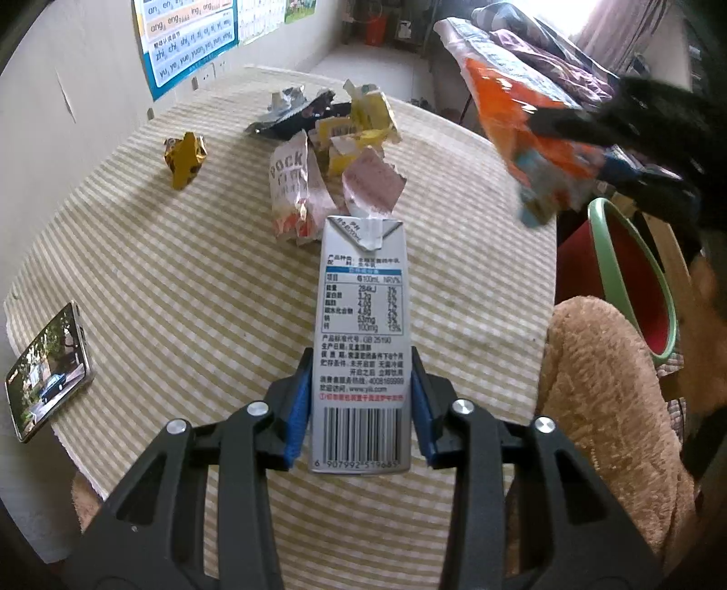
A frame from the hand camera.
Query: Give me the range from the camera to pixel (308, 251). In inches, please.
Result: 7.9 inches
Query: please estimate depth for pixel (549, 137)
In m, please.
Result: 0.107 meters
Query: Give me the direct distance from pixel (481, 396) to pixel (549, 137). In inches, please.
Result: 6.7 inches
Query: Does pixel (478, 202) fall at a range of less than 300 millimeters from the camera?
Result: Yes
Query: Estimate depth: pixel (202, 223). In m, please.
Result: 0.199 meters
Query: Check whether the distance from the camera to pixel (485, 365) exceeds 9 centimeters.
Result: Yes
